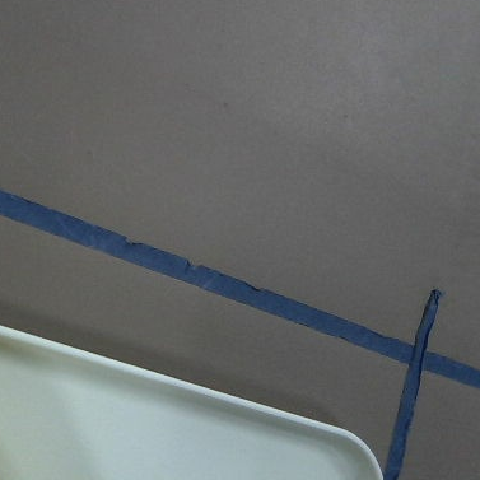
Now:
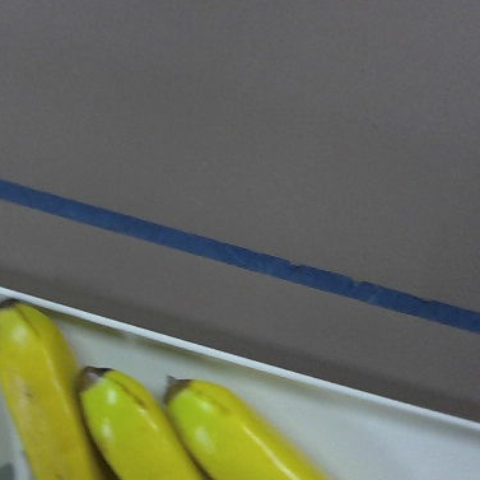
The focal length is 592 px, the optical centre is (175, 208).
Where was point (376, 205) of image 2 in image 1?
[218, 184]
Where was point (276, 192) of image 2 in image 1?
[118, 156]
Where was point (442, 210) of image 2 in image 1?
[278, 198]
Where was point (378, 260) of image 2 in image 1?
[216, 243]
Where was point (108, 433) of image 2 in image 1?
out of view
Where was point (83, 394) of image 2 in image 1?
out of view
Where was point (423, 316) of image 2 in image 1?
[253, 305]
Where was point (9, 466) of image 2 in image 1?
out of view
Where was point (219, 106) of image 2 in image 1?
[62, 45]
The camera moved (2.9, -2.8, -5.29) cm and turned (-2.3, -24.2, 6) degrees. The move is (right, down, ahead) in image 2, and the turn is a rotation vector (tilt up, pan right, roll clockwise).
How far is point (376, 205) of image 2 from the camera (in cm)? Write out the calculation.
In image 1: (218, 184)
Lens distortion: small
Corrected for the turn = (218, 184) rotated by (2.3, 24.2, -6) degrees = (490, 136)
Disparity in x = 490 - 376 = 114 px
Pixels from centre = 490 - 175 = 315 px
Depth = (focal length * move right - pixels from centre * move ahead) / disparity = (592 * 2.9 - 315 * (-5.29)) / 114 = (1716.8 - (-1666.35)) / 114 = 3383.15 / 114 = 29.7 cm
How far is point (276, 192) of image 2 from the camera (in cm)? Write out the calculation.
In image 1: (118, 156)
Lens distortion: small
Corrected for the turn = (118, 156) rotated by (2.3, 24.2, -6) degrees = (368, 121)
Disparity in x = 368 - 276 = 92 px
Pixels from centre = 368 - 175 = 193 px
Depth = (focal length * move right - pixels from centre * move ahead) / disparity = (592 * 2.9 - 193 * (-5.29)) / 92 = (1716.8 - (-1020.97)) / 92 = 2737.77 / 92 = 29.8 cm
